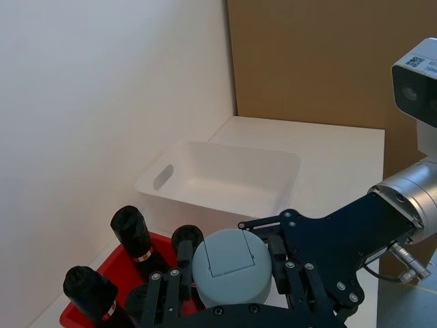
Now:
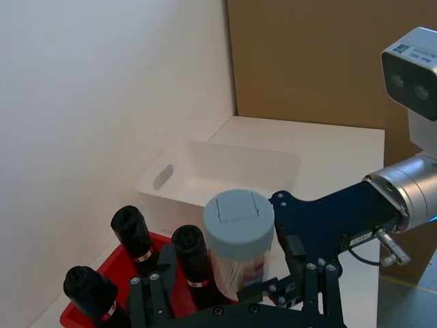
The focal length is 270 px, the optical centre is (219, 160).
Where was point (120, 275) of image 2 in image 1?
[120, 275]
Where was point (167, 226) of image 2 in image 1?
[167, 226]
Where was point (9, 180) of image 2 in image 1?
[8, 180]
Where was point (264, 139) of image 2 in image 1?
[264, 139]
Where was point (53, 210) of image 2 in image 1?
[53, 210]
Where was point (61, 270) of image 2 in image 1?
[61, 271]
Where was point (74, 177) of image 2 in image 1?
[73, 177]
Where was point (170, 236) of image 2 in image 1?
[170, 236]
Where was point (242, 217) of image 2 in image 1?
moved
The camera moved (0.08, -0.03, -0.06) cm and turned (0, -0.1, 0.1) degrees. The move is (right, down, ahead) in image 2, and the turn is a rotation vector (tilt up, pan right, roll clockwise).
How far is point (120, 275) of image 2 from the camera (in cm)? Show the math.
Match in image 1: (120, 275)
Lens distortion: small
With the camera's turn undone = (120, 275) rotated by (0, 0.1, -0.1) degrees = (121, 275)
Parallax in x = 121 − 120 = 1 px, too small to triangulate
Depth by eye ≈ 45.7 cm
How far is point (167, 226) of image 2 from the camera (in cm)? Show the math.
Match in image 1: (167, 226)
Lens distortion: small
With the camera's turn undone = (167, 226) rotated by (0, 0.1, -0.1) degrees = (168, 226)
Parallax in x = 168 − 167 = 1 px, too small to triangulate
Depth by eye ≈ 54.2 cm
